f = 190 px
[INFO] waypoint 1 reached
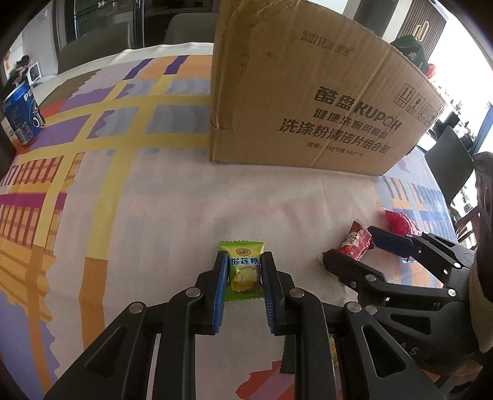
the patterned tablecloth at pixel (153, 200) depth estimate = 0.144 meters
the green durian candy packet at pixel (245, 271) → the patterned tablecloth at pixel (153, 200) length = 0.095 meters
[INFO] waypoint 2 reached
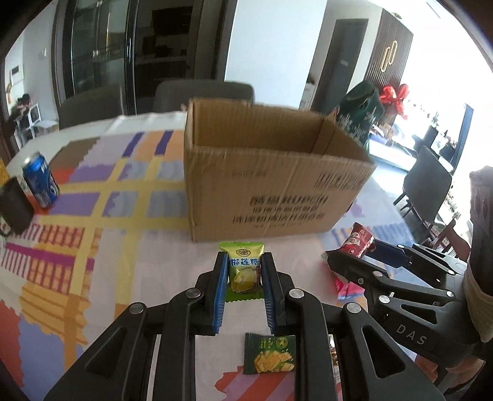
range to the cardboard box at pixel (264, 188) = 0.192 meters
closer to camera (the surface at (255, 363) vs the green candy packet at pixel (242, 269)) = the green candy packet at pixel (242, 269)
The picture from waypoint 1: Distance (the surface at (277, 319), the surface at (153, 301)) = 0.090 meters
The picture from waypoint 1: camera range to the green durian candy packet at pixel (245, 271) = 0.108 meters
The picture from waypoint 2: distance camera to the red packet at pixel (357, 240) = 0.142 meters
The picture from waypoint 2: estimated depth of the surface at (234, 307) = 0.208 meters
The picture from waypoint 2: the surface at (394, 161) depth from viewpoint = 2.156 meters
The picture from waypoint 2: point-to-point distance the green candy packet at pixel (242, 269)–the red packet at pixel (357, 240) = 0.103 meters
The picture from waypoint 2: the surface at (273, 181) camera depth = 0.185 meters
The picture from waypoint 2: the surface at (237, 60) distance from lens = 0.992 meters
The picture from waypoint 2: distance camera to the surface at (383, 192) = 0.436 meters
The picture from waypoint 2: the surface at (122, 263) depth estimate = 0.214 meters
